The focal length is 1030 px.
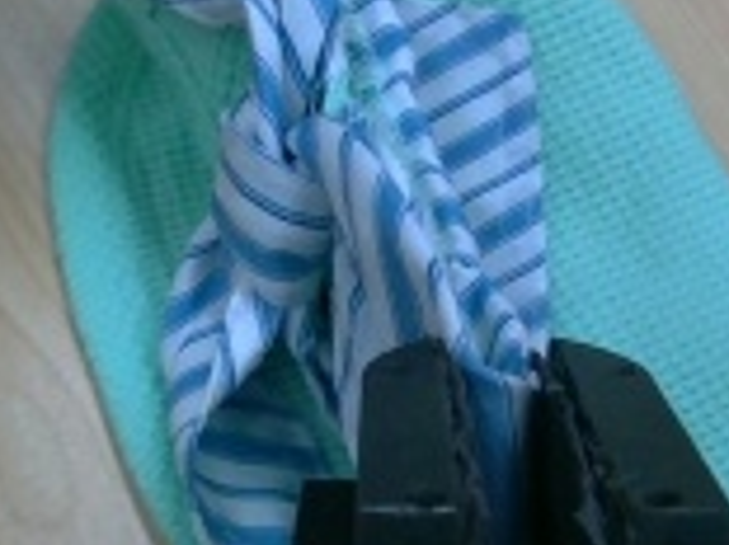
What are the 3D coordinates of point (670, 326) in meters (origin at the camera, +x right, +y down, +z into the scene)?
(0.052, 0.009, 0.170)

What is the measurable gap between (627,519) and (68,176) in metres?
0.14

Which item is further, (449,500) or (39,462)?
(39,462)

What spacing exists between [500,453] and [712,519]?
0.03 metres

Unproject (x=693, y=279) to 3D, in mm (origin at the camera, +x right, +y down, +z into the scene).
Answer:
(57, 1, 174)

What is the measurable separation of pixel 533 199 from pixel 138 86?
73 mm

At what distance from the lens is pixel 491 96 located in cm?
17.2

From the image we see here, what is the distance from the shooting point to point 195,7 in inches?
5.39

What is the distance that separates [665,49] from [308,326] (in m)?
0.14

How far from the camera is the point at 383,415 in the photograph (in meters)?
0.08

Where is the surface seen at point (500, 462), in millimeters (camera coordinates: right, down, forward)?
(13, 18, 92)

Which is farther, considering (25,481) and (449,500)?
(25,481)

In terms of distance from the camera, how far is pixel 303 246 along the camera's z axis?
0.11 m

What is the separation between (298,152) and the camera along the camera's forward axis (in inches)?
4.56

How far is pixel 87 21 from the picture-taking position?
0.20 meters

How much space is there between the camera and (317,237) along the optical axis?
4.52 inches

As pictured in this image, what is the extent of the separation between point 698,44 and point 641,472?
0.17m

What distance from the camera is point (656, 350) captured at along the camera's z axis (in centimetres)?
16.9

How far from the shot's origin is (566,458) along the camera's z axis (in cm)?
8.4

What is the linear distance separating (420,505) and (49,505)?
97 mm
